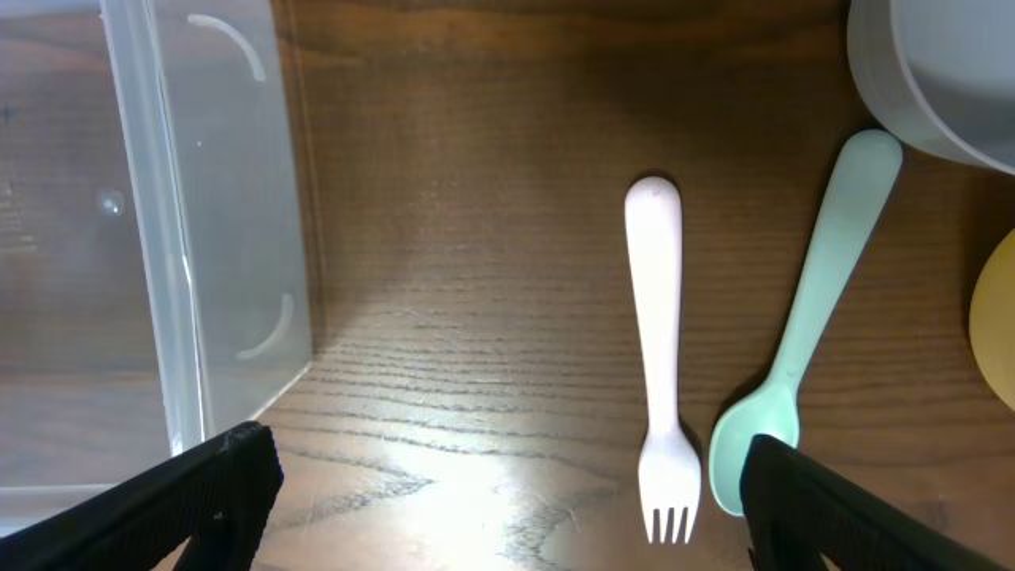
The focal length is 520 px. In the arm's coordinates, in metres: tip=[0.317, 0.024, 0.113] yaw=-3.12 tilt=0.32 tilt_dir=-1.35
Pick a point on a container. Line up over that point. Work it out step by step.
Container: pixel (156, 322)
Spot straight below the gripper: (524, 330)
Gap right in the image ≈ -0.170 m
Gap up in the image ≈ 0.000 m
Image right, in the arm's axes = (cos(yaw), sin(yaw)) = (cos(-3.12), sin(-3.12)) = (-1.000, -0.022)
Image up, in the arm's axes = (-sin(yaw), cos(yaw)) = (0.022, -1.000)
Move = gap right × image right + gap up × image up = -0.170 × (-1.000, -0.022) + 0.000 × (0.022, -1.000) = (0.170, 0.004) m
Goal = tip + move = (0.317, 0.024) + (0.170, 0.004) = (0.487, 0.028) m
Length of the move = √(0.170² + 0.004²) = 0.170 m
Lined up before the move (within 0.02 m)? 0.170 ≥ 0.02, so no
